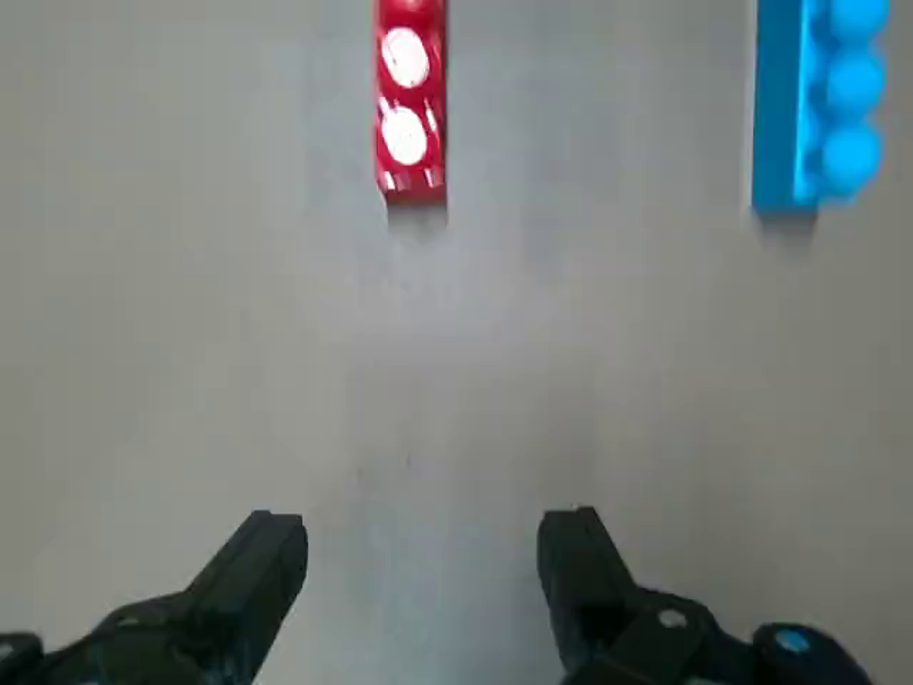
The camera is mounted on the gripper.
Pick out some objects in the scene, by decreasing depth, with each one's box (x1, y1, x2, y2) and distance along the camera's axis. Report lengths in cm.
- blue toy brick: [752, 0, 889, 214], 25.5 cm
- red toy brick: [375, 0, 445, 204], 24.6 cm

